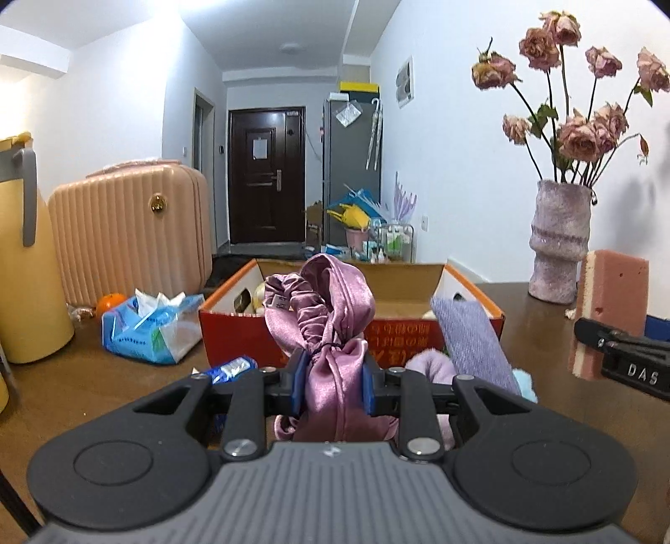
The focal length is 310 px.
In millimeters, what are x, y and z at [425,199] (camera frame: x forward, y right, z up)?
(1822, 560, 489)

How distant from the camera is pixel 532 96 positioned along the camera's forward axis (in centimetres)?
74.2

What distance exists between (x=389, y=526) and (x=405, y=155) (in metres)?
2.358

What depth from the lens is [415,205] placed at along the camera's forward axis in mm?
2012

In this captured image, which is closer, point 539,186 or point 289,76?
point 539,186

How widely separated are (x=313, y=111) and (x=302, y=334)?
4734mm

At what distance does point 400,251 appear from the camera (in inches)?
79.05

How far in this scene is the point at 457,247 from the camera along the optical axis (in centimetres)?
143.4

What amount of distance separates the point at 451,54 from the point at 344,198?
67.72 inches

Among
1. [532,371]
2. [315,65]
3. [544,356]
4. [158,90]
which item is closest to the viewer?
[532,371]

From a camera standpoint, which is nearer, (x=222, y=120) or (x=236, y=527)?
(x=236, y=527)

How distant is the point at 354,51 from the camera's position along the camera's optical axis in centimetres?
292.0

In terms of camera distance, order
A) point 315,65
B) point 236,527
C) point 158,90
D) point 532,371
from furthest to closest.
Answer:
1. point 315,65
2. point 158,90
3. point 532,371
4. point 236,527

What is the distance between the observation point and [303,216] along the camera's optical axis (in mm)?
4665

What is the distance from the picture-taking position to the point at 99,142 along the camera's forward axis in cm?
206.6

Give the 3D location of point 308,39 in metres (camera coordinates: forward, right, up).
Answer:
(2.831, -0.292, 2.772)

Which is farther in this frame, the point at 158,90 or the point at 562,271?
the point at 158,90

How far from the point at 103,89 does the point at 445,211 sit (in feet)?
10.180

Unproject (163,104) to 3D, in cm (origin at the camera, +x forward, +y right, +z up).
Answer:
(209.8, -146.0, 150.9)

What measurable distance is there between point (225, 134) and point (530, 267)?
449.8 cm

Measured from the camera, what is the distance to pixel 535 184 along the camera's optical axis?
0.829 metres

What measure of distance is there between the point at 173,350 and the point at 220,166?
4.246 m

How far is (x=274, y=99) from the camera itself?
4039 mm
